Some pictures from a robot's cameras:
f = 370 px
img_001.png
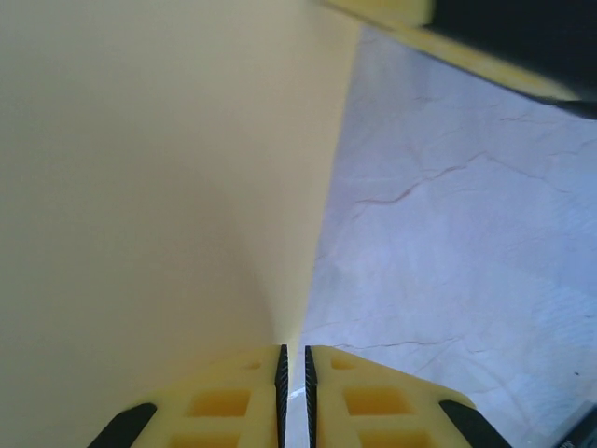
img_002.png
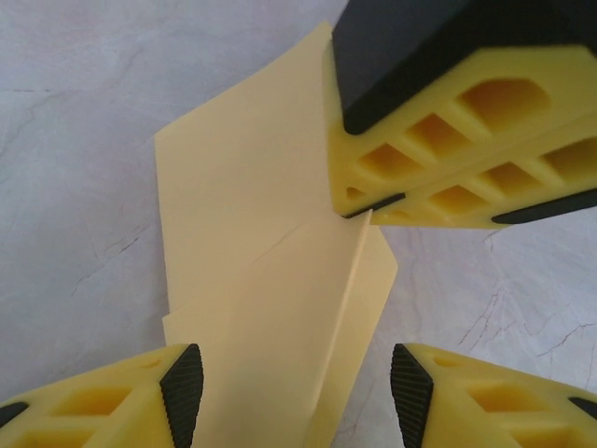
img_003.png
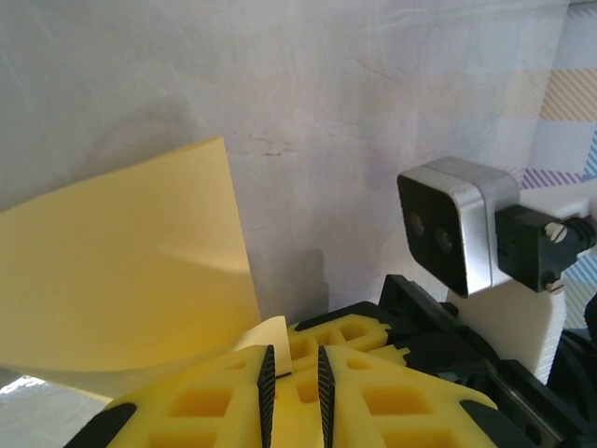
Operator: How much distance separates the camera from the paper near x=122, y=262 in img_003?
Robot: The camera is 9.5 cm from the paper near x=122, y=262 in img_003.
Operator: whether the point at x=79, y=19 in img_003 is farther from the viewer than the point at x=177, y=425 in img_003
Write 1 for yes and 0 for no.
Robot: 1
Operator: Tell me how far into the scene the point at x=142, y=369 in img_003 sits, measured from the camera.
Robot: 10.6 cm, roughly.
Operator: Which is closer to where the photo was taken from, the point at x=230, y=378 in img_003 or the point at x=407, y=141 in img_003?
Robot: The point at x=230, y=378 in img_003 is closest.
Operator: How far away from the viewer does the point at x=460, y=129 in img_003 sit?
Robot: It's 28.9 cm away.
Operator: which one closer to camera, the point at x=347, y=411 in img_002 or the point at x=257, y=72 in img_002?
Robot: That would be the point at x=347, y=411 in img_002.
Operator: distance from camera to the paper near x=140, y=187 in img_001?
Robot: Estimated at 7.9 cm.
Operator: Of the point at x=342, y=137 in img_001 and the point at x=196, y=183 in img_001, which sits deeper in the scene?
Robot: The more distant is the point at x=342, y=137 in img_001.
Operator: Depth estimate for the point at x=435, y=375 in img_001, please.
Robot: The depth is 16.8 cm.
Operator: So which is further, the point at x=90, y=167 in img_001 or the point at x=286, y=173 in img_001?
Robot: The point at x=286, y=173 in img_001 lies farther out.
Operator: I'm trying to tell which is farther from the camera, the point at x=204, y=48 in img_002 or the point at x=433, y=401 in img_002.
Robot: The point at x=204, y=48 in img_002, by depth.
